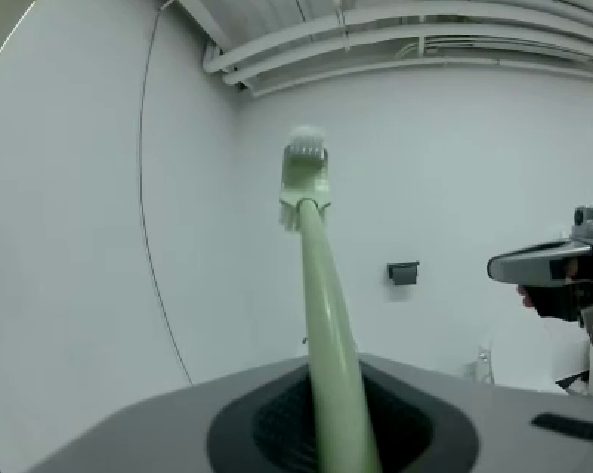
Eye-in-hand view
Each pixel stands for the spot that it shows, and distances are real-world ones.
The segment joining the point at (269, 118) and the point at (275, 308) has a length of 144.9 cm.
The depth at the point at (459, 254) is 115.7 cm.
A string stretched from the point at (435, 135) to the point at (167, 257) would measure 175.3 cm.
The 3D distance between the point at (478, 243) and the point at (459, 254) comes to 15.3 cm.
Looking through the camera, the point at (167, 257) is about 102.7 cm away.
Measured from the camera, the point at (275, 308) is 152.3 cm away.
The distance between the camera and the point at (269, 118) comes out to 169.4 cm.
